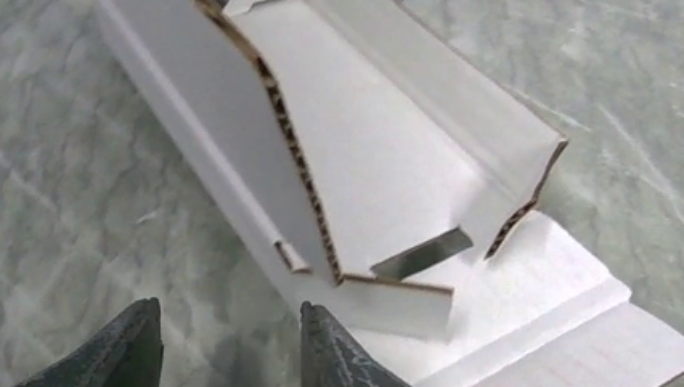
The distance of the surface at (362, 57) from the surface at (649, 349) is about 12.6 cm.
The image puts the surface at (318, 358) at a depth of 10.8 cm.
Looking through the camera, the surface at (679, 301) is about 21.9 cm away.
